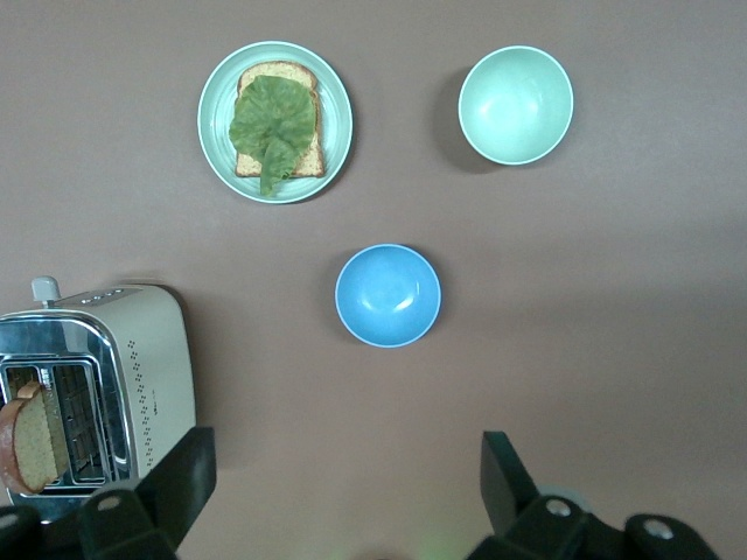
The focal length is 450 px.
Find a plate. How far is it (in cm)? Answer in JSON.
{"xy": [218, 93], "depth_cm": 58.1}
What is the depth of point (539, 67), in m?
0.537
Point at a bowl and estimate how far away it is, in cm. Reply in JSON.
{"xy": [517, 92], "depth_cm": 56.8}
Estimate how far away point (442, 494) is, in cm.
68.1
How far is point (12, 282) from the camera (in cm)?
64.6
